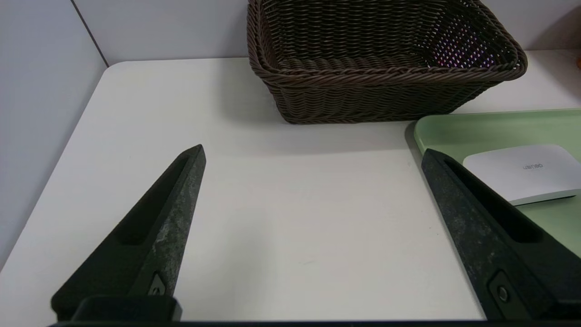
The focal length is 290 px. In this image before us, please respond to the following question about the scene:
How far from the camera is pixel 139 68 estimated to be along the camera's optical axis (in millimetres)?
455

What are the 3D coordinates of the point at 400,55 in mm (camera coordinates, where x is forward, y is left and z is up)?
(460, -175, 174)

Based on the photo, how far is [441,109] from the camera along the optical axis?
365 millimetres

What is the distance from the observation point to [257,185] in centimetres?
32.2

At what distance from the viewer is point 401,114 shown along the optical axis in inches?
14.60

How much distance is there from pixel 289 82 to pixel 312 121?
0.100 metres

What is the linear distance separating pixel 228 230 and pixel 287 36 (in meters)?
0.293

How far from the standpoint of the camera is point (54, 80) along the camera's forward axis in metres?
0.347

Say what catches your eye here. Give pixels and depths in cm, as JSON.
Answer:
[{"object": "white box", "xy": [526, 172], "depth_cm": 29.5}, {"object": "green tray", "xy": [454, 129], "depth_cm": 37.5}]

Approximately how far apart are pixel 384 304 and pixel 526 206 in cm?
19.5

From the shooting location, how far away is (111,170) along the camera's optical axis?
0.332m

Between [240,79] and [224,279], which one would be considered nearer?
[224,279]

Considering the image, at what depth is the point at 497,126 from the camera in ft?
1.249

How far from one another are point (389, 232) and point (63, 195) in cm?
34.3

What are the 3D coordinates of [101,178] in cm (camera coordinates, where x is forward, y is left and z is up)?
(32.5, 21.1, -1.4)

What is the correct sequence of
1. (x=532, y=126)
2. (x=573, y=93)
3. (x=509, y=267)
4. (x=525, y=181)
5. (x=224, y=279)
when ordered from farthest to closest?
(x=573, y=93) > (x=532, y=126) > (x=525, y=181) > (x=224, y=279) > (x=509, y=267)

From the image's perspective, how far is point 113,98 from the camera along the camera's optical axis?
0.410m

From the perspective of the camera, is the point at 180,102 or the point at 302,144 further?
the point at 180,102
